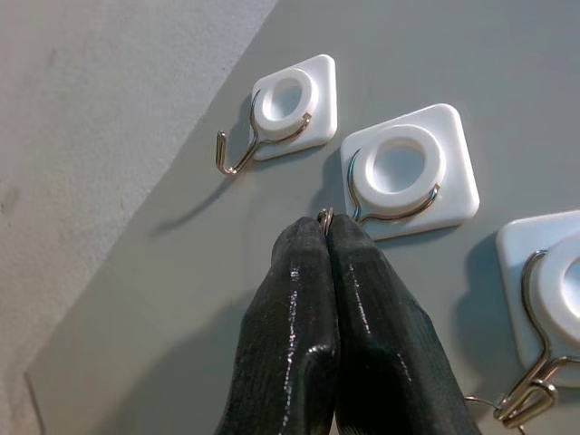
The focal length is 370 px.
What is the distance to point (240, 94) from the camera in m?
0.177

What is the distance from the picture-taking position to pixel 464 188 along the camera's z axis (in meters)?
0.109

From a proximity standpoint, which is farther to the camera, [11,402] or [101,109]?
[101,109]

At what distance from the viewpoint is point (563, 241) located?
89mm

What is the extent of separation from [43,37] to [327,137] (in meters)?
0.370

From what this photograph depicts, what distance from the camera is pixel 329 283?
6.8 centimetres

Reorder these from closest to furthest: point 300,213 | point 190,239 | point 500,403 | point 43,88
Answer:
point 500,403 → point 300,213 → point 190,239 → point 43,88

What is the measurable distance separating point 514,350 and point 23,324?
0.879 feet

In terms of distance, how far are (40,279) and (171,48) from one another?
0.172 meters

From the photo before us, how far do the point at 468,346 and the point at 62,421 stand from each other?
7.70 inches

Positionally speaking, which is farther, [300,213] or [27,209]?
[27,209]

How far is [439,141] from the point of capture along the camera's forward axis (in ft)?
0.378

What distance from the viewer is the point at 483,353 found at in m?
0.095

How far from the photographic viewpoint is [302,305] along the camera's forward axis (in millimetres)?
61

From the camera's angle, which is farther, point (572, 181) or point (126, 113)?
point (126, 113)

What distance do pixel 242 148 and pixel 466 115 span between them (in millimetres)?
91

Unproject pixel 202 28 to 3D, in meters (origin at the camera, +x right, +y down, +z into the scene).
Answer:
(-0.053, -0.110, 0.218)

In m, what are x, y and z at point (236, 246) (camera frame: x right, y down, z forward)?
(-0.022, 0.014, 0.151)

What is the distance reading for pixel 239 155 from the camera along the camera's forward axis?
6.42 inches

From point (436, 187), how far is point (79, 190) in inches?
8.87

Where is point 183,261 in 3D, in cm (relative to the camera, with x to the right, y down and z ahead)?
(-4.9, 2.3, 16.6)

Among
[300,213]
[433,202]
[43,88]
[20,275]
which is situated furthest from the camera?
[43,88]

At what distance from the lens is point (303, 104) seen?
148 mm
